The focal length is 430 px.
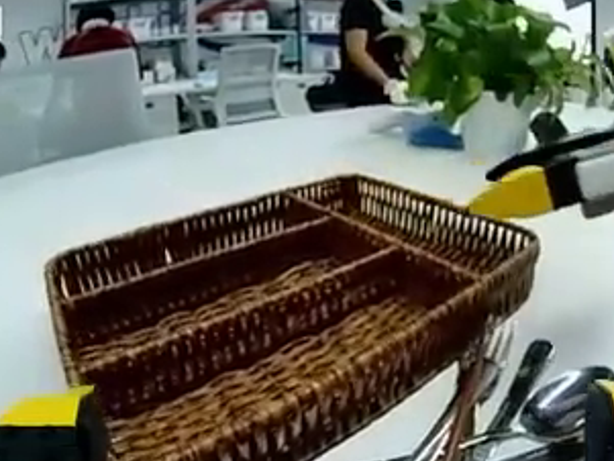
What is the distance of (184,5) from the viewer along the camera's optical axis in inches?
183.68

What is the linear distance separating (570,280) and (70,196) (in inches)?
28.29

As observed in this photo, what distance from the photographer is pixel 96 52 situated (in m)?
1.866

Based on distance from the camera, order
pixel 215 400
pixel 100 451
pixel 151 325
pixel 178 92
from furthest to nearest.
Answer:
pixel 178 92 → pixel 151 325 → pixel 215 400 → pixel 100 451

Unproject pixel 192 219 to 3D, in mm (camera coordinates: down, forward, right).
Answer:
(-10, 400, -108)

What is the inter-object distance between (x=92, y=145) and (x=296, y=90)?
2.476 m

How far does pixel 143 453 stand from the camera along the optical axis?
20.3 centimetres

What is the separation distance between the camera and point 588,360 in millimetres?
251

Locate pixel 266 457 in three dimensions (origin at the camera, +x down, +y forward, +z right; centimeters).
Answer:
(10.9, 18.8, -2.0)

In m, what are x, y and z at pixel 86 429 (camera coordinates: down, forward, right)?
(0.047, 0.086, -0.053)

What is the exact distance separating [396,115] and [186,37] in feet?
14.583

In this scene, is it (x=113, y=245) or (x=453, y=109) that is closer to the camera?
(x=113, y=245)

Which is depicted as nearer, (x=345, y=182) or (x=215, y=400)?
(x=215, y=400)

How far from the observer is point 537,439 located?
0.198 m

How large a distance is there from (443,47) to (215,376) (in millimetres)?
673

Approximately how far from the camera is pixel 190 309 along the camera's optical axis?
13.23 inches

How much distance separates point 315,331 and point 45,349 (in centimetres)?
21.6

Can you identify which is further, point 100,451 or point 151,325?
point 151,325

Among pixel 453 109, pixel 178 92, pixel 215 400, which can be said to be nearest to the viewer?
pixel 215 400

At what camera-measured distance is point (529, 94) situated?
633mm

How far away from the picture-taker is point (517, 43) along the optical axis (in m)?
0.590

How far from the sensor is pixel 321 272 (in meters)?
0.386

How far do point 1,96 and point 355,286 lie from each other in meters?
1.034
